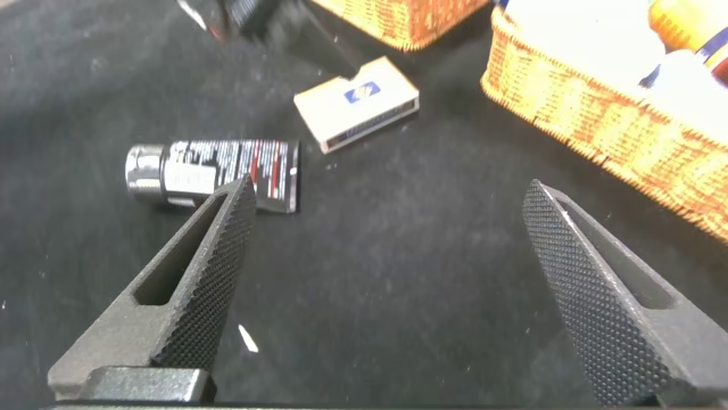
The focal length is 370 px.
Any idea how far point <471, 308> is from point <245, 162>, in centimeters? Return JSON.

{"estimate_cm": 20.4}

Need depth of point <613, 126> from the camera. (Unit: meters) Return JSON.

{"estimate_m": 0.250}

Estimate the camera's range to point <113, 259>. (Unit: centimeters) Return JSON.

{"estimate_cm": 29.1}

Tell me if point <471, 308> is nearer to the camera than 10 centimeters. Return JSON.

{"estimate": false}

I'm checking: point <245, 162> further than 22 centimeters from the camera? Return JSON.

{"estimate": true}

